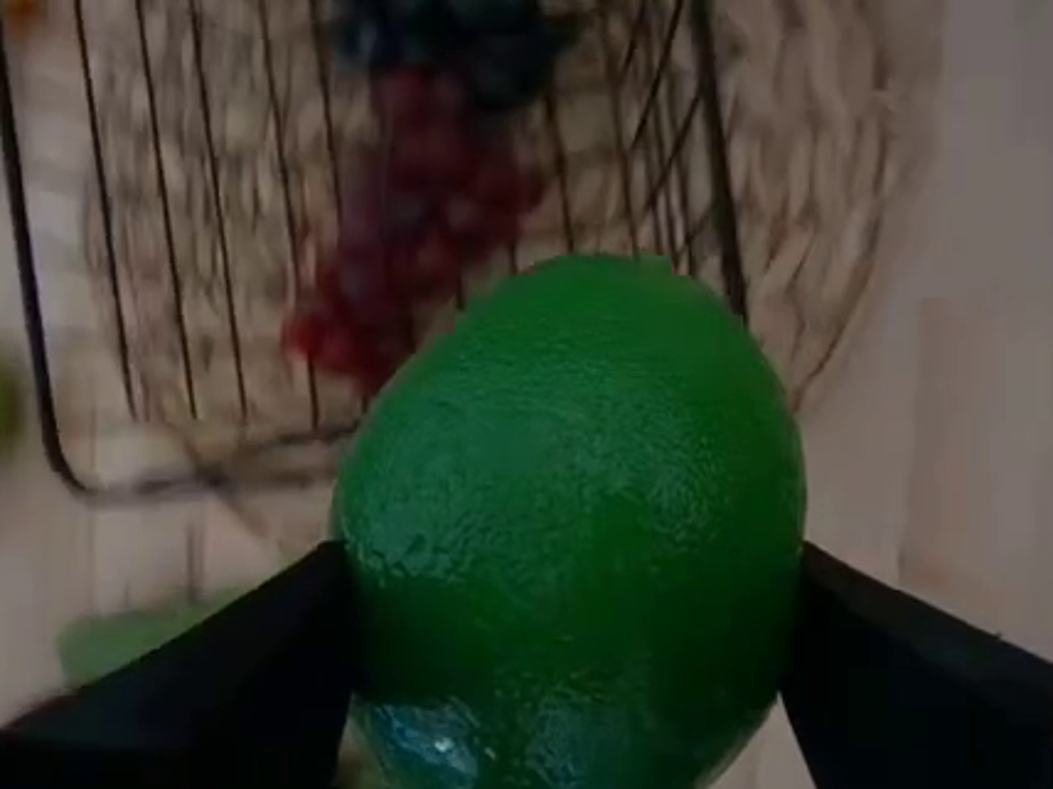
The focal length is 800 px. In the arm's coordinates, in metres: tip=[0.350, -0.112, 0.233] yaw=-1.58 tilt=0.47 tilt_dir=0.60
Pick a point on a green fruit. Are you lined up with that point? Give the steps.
Green fruit: at (569, 514)
Spot straight below the gripper: (573, 588)
Gap right in the image ~ 0.004 m
Gap up in the image ~ 0.012 m
Image right, in the arm's axes = (cos(yaw), sin(yaw)) = (cos(-1.58), sin(-1.58)) = (-0.009, -1.000)
Image up, in the arm's axes = (-sin(yaw), cos(yaw)) = (1.000, -0.009)
Move = gap right * image right + gap up * image up = 0.004 * (-0.009, -1.000) + 0.012 * (1.000, -0.009) = (0.012, -0.004) m
New position = tip + move = (0.350, -0.112) + (0.012, -0.004) = (0.362, -0.116) m
Distance to move = sqrt(0.012**2 + (-0.004)**2) = 0.013 m
Lined up (within 0.02 m)? 0.013 < 0.02, so yes
